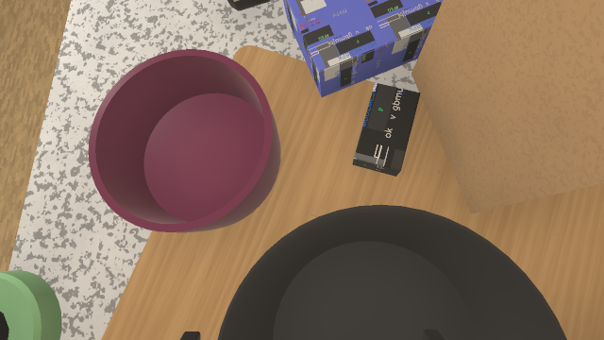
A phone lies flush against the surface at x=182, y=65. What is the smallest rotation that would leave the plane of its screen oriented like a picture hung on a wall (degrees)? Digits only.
2
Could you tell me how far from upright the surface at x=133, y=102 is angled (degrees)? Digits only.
3
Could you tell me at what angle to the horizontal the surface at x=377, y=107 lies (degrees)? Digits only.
0
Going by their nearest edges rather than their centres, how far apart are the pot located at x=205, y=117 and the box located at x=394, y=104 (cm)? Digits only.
5.3
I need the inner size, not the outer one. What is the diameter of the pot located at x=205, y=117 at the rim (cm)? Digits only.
11.3
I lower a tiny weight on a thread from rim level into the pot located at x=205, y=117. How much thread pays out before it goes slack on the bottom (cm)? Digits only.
5.0
